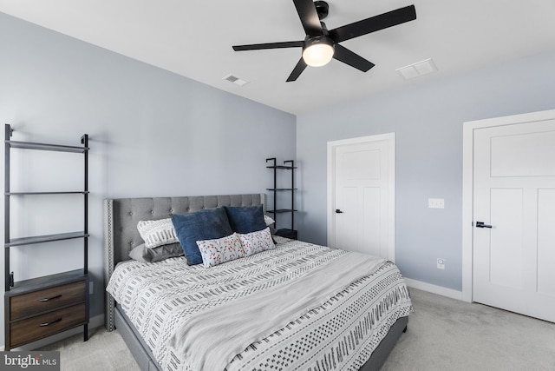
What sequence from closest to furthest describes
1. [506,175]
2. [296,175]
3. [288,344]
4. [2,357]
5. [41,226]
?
[288,344]
[2,357]
[41,226]
[506,175]
[296,175]

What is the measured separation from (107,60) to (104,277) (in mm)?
2137

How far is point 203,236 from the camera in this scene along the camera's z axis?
2354 mm

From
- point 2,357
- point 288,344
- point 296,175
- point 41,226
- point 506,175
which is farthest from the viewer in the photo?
point 296,175

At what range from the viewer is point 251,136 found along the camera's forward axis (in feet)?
12.5

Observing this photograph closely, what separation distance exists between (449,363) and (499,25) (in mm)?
2744

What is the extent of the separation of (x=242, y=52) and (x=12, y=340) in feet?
9.67

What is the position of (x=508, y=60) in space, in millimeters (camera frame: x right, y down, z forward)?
(2468, -1334, 2637)

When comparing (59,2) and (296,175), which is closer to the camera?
(59,2)

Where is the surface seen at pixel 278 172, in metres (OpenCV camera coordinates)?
(0.02, -0.23, 4.29)

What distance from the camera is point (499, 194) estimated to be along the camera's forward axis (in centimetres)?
271

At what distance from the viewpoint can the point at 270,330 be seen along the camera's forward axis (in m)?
1.19

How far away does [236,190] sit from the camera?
361 centimetres

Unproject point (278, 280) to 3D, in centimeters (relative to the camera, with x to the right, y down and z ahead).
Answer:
(1, 71, 184)

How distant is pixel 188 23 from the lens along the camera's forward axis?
2053mm

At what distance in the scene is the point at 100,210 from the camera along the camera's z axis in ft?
7.87

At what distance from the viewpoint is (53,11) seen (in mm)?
1933

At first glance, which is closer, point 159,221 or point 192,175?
point 159,221

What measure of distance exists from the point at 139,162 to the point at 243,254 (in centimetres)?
148

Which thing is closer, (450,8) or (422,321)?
(450,8)

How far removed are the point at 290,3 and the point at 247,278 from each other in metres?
2.06

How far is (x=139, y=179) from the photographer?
2.64 meters

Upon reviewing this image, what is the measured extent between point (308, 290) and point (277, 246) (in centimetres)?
126
